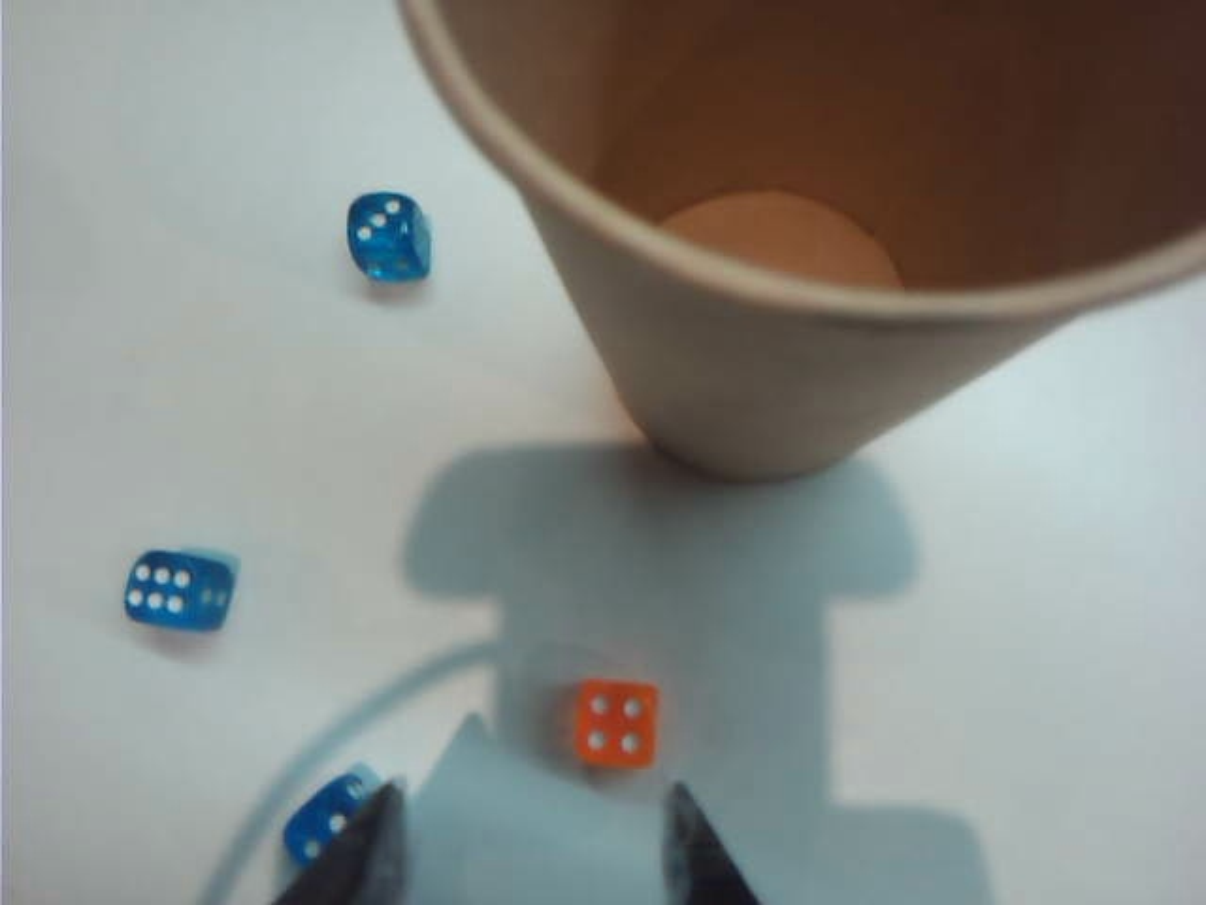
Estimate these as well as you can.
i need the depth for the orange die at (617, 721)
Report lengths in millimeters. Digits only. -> 125
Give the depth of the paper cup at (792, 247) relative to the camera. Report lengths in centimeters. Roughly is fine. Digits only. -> 15
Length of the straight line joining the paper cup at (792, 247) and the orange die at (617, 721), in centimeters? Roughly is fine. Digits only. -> 8
